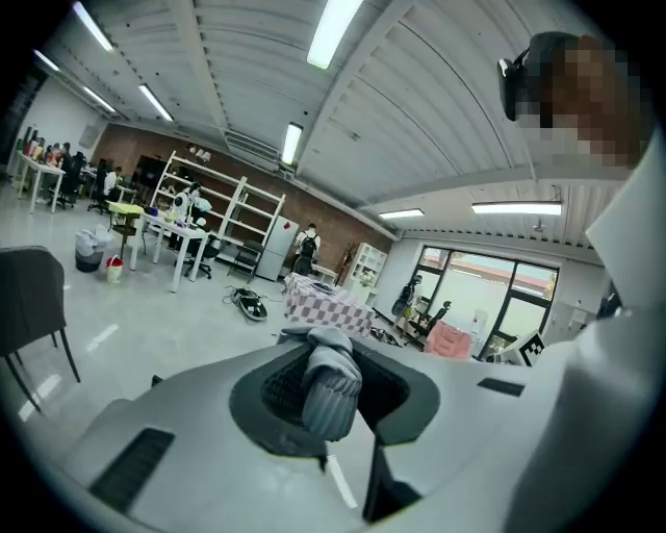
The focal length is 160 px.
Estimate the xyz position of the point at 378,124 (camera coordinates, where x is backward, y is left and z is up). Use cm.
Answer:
(-165.4, -60.9, 187.2)

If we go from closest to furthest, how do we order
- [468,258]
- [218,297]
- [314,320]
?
[314,320] < [218,297] < [468,258]

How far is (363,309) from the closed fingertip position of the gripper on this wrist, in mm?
1473

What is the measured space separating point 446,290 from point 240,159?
259.96 inches

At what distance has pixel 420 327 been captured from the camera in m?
3.210

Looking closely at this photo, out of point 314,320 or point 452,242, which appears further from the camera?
point 452,242

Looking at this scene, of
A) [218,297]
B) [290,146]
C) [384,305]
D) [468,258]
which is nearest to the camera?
[218,297]

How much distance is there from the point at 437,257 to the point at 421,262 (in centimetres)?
54.3

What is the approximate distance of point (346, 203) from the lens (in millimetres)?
4581

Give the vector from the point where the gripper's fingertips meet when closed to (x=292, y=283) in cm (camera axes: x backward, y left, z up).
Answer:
(-136.2, 39.0, -13.8)

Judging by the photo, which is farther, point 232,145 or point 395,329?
point 395,329

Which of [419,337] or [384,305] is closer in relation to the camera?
[419,337]

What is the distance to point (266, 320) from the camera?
2.026 meters

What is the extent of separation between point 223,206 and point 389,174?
3.882 m

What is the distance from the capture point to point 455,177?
1.867 m

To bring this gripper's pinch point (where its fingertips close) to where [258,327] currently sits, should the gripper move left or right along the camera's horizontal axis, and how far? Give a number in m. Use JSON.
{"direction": "left", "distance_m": 0.933}

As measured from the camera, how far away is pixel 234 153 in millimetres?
3224

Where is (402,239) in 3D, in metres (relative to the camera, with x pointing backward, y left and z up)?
(-5.366, -2.503, 0.861)

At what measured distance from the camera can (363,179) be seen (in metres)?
3.249

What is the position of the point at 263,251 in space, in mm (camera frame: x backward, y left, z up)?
(-3539, 1633, 293)

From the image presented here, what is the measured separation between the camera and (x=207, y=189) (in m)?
2.894

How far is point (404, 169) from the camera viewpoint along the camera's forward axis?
7.649ft

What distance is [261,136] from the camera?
8.781 feet

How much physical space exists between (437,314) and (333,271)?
318.4 centimetres

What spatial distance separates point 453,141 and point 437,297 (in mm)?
3868

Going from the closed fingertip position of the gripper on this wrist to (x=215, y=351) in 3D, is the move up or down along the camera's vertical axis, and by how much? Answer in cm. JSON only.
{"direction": "down", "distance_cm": 73.2}

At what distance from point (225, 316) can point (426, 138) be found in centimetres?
337.3
